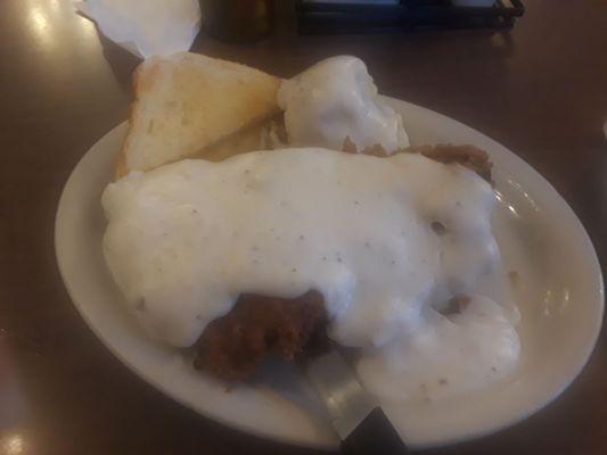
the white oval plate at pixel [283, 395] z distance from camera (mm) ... 493
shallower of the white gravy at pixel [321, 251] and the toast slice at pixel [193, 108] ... white gravy
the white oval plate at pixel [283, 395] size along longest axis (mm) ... 284
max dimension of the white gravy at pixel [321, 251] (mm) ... 224
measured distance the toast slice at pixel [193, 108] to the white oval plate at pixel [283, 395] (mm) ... 215
